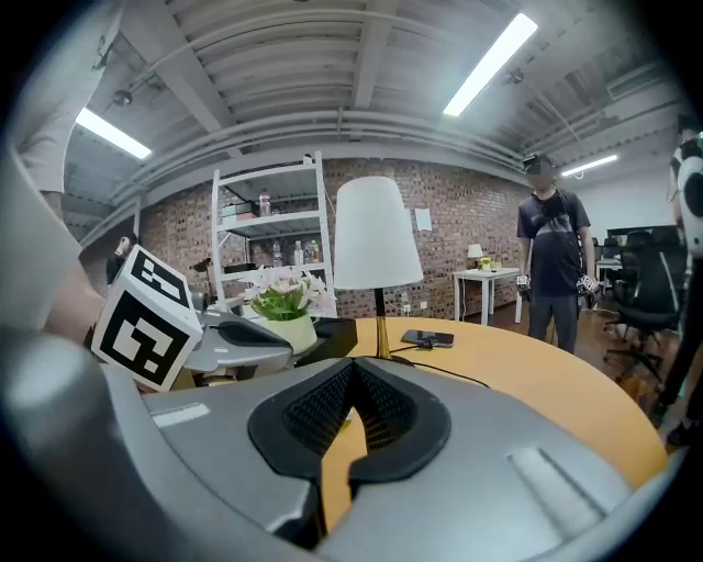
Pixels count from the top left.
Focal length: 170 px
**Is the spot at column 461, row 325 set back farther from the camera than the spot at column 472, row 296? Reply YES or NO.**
NO

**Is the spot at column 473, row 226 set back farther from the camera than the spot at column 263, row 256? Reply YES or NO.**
YES

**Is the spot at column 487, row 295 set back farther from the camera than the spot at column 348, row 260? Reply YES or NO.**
YES

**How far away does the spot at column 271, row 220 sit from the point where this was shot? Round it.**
The camera is separated from the spot at column 271, row 220 by 1.2m.

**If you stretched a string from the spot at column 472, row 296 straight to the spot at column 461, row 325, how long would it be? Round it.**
In the real scene, the spot at column 472, row 296 and the spot at column 461, row 325 are separated by 2.1m, point to point.

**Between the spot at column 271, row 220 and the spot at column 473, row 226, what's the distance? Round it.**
The distance of the spot at column 271, row 220 from the spot at column 473, row 226 is about 2.6m.

